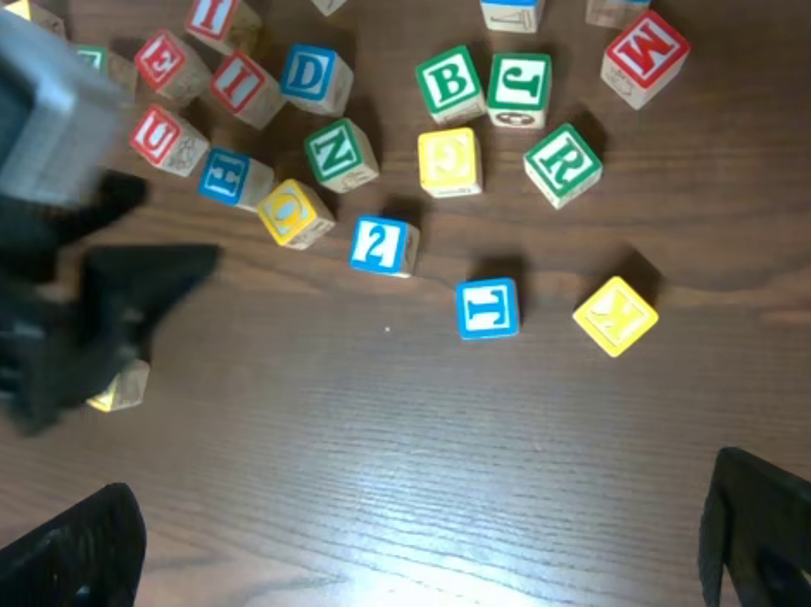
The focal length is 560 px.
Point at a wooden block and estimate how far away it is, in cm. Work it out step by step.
Position in the image: (649, 49)
Endpoints: (620, 35), (666, 81)
Apparent span = √((666 − 620)² + (81 − 35)²) = 65 px
Actual span ≈ 3.3 cm
Distance from the camera = focal length × actual span ÷ apparent span = 560 × 3.3 ÷ 65 = 28.4 cm
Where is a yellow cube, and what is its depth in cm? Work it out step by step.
Position in the image: (615, 316)
Endpoints: (593, 294), (637, 338)
Apparent span = √((637 − 593)² + (338 − 294)²) = 62 px
Actual span ≈ 3.0 cm
Distance from the camera = focal length × actual span ÷ apparent span = 560 × 3.0 ÷ 62 = 27.1 cm
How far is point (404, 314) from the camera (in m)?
0.34
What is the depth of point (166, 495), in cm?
38.5
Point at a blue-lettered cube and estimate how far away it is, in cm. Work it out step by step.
Position in the image: (489, 319)
Endpoints: (456, 311), (516, 306)
Apparent span = √((516 − 456)² + (311 − 306)²) = 60 px
Actual span ≈ 3.2 cm
Distance from the camera = focal length × actual span ÷ apparent span = 560 × 3.2 ÷ 60 = 29.9 cm
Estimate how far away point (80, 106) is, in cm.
15.0
